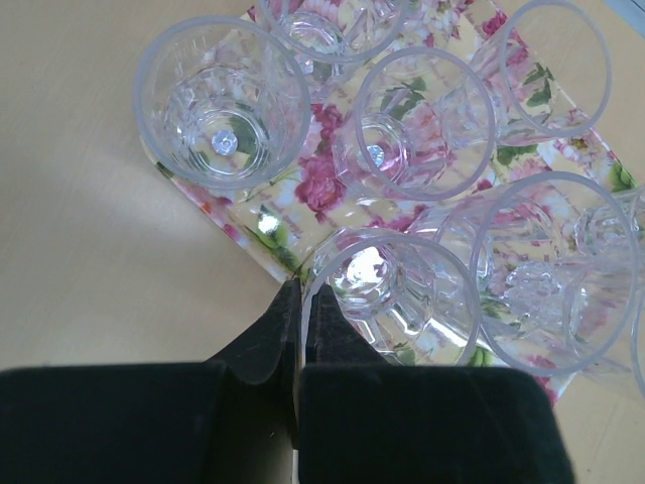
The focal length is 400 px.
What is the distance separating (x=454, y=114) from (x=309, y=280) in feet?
0.445

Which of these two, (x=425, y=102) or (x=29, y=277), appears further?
(x=425, y=102)

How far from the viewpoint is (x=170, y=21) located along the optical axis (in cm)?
20.8

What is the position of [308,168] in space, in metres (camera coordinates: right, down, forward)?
(-0.009, -0.045, 0.223)

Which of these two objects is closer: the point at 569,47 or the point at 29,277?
the point at 29,277

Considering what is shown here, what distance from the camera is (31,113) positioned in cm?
19.2

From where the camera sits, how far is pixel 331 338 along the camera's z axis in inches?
3.58

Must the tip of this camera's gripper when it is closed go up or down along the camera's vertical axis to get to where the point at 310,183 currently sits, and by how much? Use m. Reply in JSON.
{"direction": "up", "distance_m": 0.053}

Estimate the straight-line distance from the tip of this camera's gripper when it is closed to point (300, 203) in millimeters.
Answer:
84

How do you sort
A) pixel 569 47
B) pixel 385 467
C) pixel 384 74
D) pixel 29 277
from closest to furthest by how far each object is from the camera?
pixel 385 467, pixel 29 277, pixel 384 74, pixel 569 47

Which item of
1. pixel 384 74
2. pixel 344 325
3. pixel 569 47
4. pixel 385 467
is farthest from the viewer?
pixel 569 47

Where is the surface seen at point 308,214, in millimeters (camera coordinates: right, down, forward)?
(-9, -19, 223)

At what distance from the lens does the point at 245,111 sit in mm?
212

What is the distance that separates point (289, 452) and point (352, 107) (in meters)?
0.193

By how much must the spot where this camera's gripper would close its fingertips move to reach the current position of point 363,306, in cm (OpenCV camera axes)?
(2.6, 1.5, 6.4)

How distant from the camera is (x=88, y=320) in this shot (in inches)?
7.83

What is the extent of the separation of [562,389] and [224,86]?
0.921 feet

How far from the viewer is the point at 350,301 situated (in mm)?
213

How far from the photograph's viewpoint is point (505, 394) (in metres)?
0.032

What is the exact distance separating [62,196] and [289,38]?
14.1 centimetres

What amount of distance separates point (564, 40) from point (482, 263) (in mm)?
170

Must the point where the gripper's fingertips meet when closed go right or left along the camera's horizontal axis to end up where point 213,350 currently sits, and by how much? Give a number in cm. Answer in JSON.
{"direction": "left", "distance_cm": 5.5}

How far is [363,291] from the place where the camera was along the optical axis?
21.3 cm

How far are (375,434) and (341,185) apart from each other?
8.00 inches

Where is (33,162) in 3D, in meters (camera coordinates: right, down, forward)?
(-0.144, -0.042, 0.193)

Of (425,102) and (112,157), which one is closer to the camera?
(112,157)

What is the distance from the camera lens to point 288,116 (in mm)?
212
